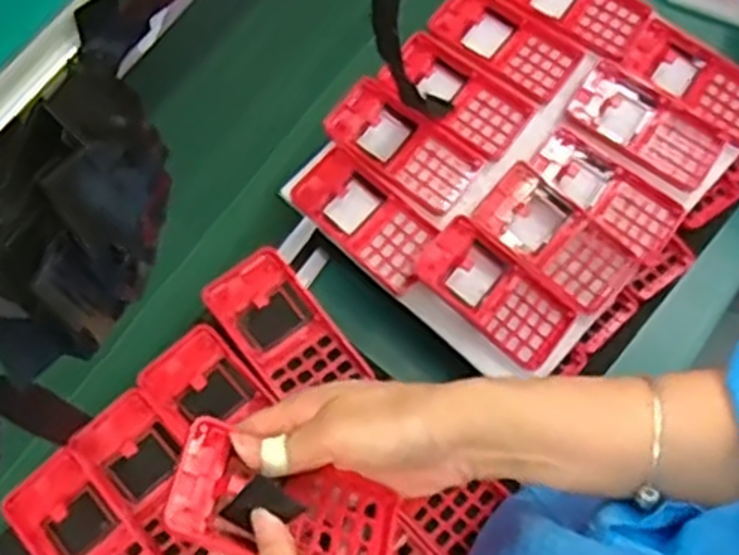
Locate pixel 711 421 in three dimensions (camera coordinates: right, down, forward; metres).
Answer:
(0.164, 0.069, 0.464)

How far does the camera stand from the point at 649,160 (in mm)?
783

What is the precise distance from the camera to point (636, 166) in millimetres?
781

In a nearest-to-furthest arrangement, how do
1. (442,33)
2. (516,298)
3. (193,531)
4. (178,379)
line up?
(193,531)
(178,379)
(516,298)
(442,33)

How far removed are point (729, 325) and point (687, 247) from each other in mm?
882

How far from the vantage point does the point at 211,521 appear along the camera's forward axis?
47.1cm

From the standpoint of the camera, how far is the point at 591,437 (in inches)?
18.73

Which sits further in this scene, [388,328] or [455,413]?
[388,328]

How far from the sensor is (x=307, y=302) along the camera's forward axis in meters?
0.66

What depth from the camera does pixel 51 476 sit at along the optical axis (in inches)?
23.79

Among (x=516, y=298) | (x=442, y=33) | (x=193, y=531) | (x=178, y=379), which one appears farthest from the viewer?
(x=442, y=33)

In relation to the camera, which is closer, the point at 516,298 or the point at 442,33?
the point at 516,298

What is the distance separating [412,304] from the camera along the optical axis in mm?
734

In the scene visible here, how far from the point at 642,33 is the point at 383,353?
35.6 centimetres

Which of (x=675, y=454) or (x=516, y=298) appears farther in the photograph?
(x=516, y=298)

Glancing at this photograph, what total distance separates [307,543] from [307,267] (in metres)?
0.37

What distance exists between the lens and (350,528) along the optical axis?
510 mm

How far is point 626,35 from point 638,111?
74mm

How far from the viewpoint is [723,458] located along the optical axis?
0.46 metres

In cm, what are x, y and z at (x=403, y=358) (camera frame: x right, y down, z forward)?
(2.8, 6.9, 80.3)

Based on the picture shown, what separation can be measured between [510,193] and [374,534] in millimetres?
342

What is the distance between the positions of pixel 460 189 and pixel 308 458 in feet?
1.16

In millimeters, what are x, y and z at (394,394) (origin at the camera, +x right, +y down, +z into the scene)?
(12, 59, 474)
